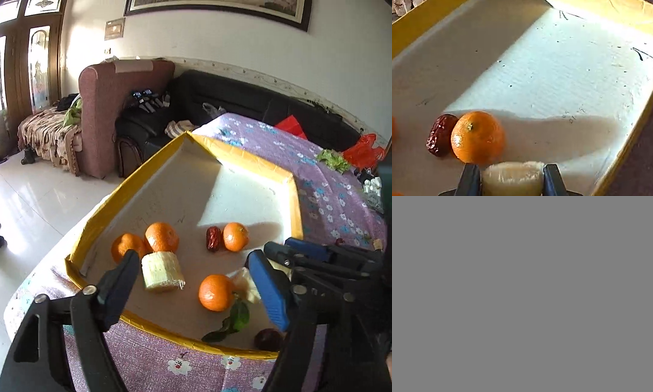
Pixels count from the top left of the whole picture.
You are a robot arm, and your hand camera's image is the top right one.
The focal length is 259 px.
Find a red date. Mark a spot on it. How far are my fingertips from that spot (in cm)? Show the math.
Where the fingertips would meet: pixel (510, 175), depth ≈ 12.9 cm
Red date: pixel (440, 134), depth ≈ 16.7 cm
Forward = object depth − fingertip depth = 16.7 − 12.9 = 3.8 cm
Right of the fingertips ≈ -4.7 cm
Down from the fingertips ≈ -1.6 cm
Distance = √(forward² + right² + down²) = √(3.8² + (-4.7)² + (-1.6)²) = 6.3 cm
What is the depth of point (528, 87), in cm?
20.4
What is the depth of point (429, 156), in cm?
17.8
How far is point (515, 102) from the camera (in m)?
0.197
